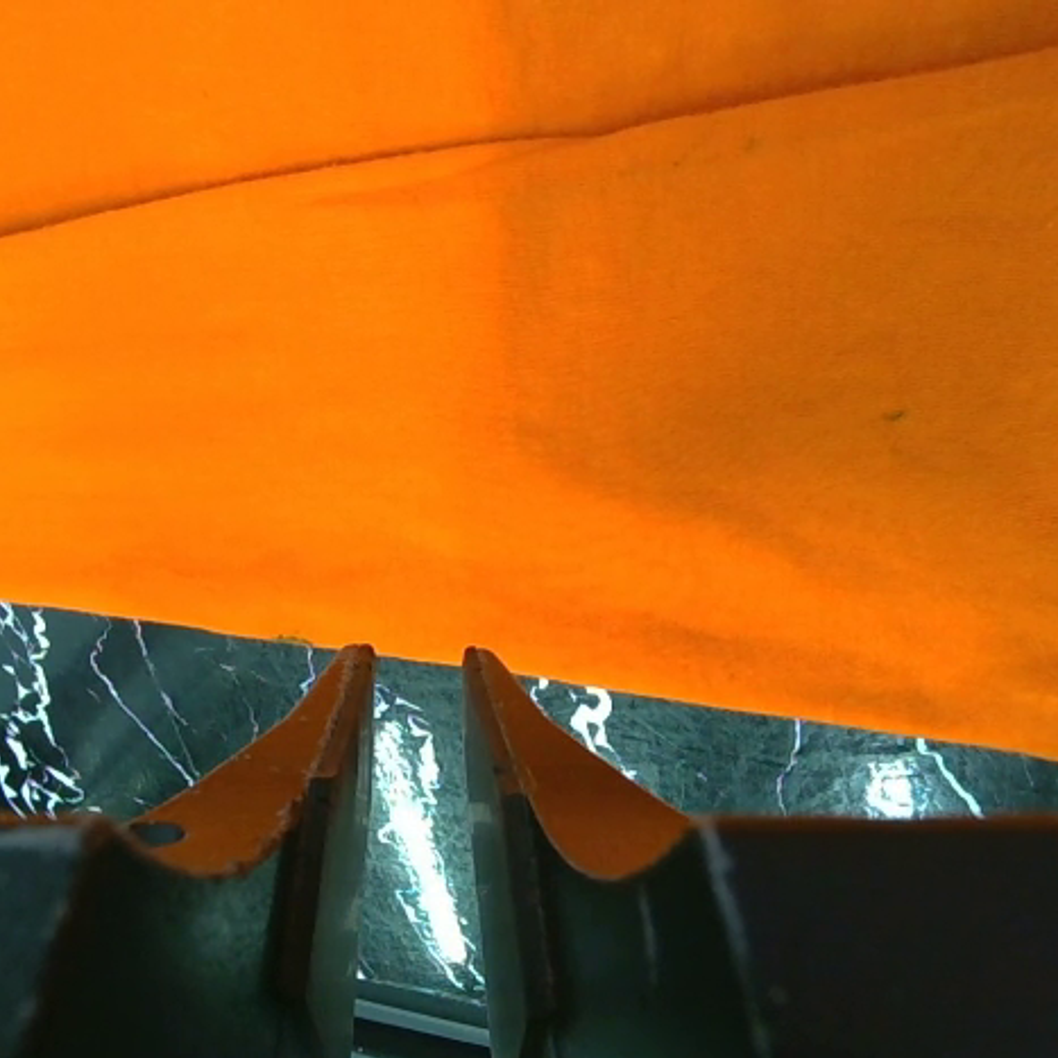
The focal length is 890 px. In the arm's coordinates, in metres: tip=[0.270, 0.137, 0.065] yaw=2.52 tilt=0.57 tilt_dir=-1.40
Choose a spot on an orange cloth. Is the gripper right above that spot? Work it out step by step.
Orange cloth: pixel (676, 350)
Spot straight below the gripper: (518, 540)
Error right in the image ≈ 0.027 m
Error up in the image ≈ 0.044 m
Image right, in the arm's axes = (cos(yaw), sin(yaw)) = (cos(2.52), sin(2.52)) = (-0.813, 0.582)
Image up, in the arm's axes = (-sin(yaw), cos(yaw)) = (-0.582, -0.813)
Move = error right × image right + error up × image up = 0.027 × (-0.813, 0.582) + 0.044 × (-0.582, -0.813) = (-0.048, -0.020) m
New position = tip + move = (0.270, 0.137) + (-0.048, -0.020) = (0.222, 0.117) m
Length of the move = √((-0.048)² + (-0.020)²) = 0.052 m
Lined up (within 0.02 m)? 0.052 ≥ 0.02, so no
